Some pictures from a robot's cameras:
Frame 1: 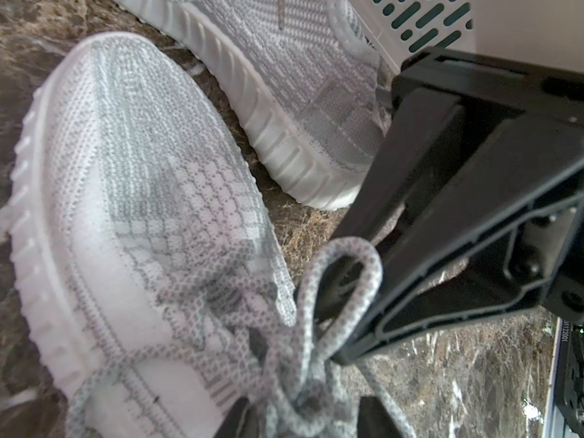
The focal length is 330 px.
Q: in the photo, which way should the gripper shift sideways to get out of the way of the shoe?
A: right
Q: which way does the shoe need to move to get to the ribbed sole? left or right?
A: right
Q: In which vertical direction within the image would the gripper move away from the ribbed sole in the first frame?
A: down
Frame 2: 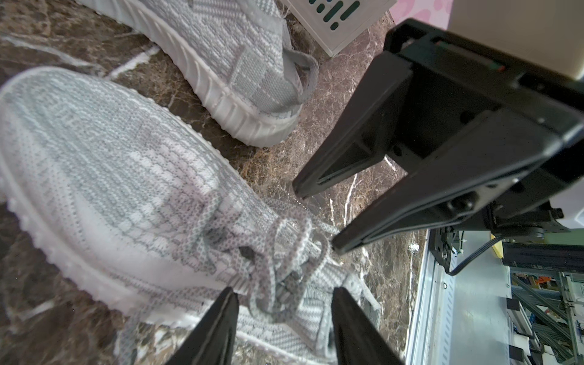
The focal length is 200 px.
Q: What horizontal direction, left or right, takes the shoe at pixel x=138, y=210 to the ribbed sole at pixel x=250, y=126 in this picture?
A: right
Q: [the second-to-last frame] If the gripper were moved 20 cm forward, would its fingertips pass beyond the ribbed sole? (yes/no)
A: yes
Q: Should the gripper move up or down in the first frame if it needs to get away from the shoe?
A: down
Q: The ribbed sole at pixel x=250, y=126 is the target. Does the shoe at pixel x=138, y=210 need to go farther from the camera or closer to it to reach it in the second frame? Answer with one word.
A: farther
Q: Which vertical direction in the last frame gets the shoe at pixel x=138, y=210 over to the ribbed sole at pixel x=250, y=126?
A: up
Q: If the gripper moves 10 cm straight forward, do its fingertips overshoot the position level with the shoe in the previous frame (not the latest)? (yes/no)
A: yes
